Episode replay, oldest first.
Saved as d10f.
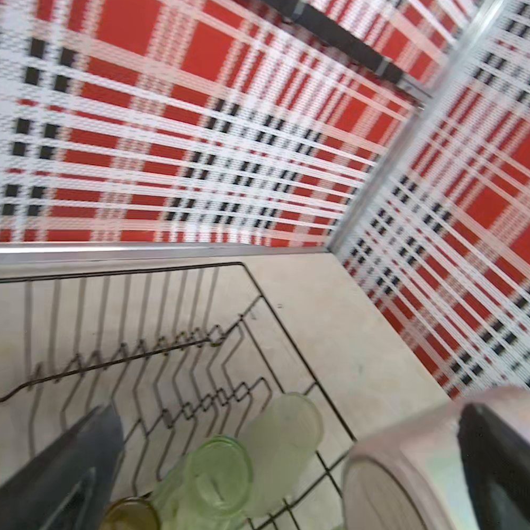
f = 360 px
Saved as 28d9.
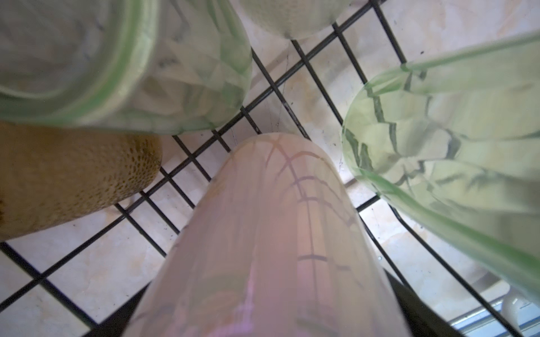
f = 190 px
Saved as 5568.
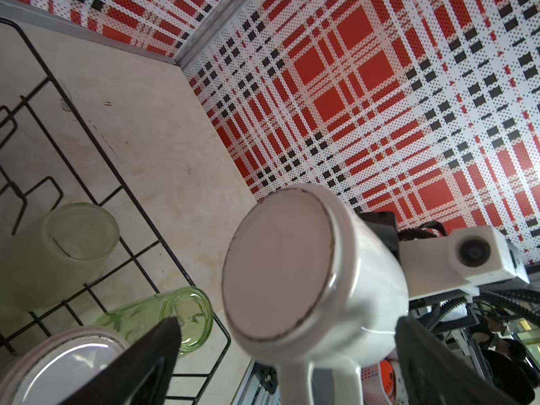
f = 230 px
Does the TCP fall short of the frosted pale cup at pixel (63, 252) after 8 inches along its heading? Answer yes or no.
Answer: No
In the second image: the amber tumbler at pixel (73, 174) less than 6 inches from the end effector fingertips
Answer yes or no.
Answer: Yes
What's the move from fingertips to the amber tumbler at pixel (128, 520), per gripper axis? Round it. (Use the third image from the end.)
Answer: Left 5 inches, down 9 inches and forward 3 inches
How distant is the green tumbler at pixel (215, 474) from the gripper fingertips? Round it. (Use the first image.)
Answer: Roughly 11 inches
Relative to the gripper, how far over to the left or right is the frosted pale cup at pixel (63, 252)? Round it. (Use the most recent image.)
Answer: Left 7 inches
